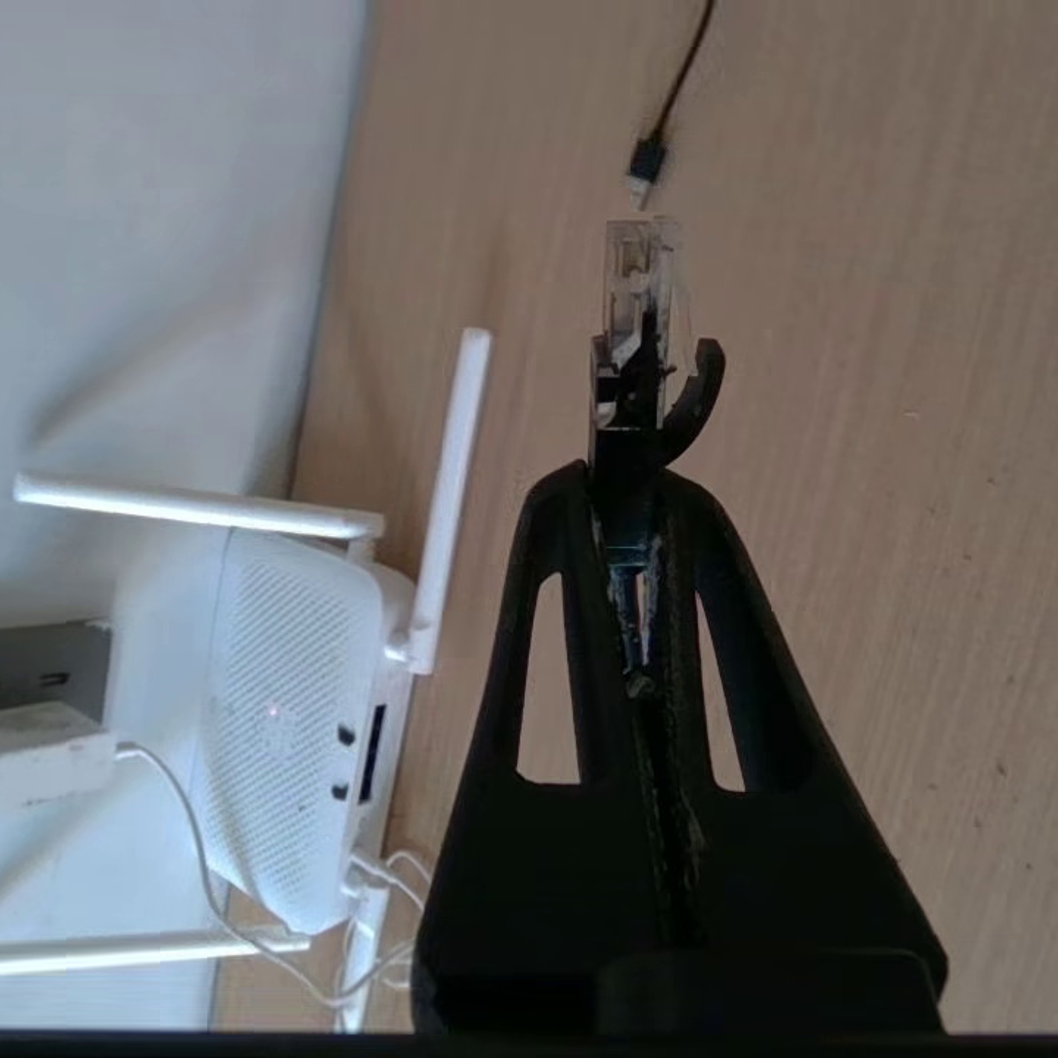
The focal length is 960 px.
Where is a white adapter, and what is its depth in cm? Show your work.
Location: (28, 754)
Edge pixels: (22, 707), (37, 804)
Apparent size = sqrt((37 - 22)^2 + (804 - 707)^2) = 98 px
Real size ≈ 4.5 cm
Depth = focal length * real size / apparent size = 960 * 4.5 / 98 = 44.1 cm
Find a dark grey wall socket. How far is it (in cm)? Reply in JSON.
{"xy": [8, 660], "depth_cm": 43.1}
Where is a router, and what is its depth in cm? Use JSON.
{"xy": [288, 735], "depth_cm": 54.4}
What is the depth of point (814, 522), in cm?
40.5
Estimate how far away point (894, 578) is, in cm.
38.8
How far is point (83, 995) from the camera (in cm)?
51.3
